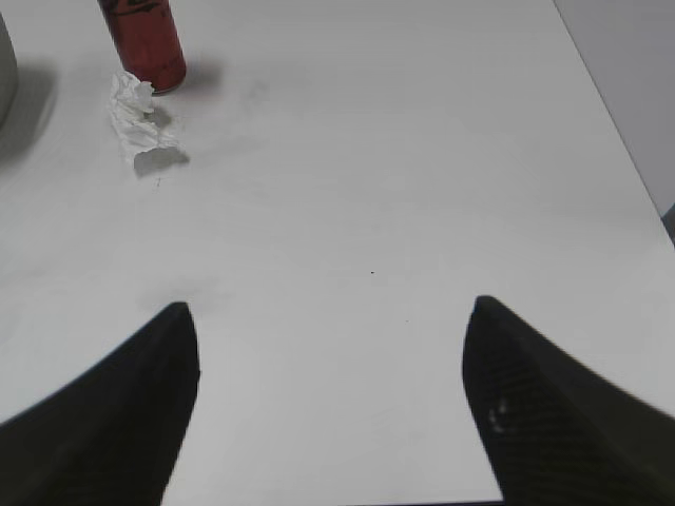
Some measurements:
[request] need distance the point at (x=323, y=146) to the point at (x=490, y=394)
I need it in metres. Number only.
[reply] 0.376
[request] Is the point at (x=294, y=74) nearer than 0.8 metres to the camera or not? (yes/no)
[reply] Yes
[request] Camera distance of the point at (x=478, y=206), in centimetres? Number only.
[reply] 42.5
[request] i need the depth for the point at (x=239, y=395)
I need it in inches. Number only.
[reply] 13.1
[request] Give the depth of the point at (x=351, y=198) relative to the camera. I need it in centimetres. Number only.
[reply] 42.7
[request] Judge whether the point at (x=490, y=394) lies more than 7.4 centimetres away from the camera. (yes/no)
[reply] Yes
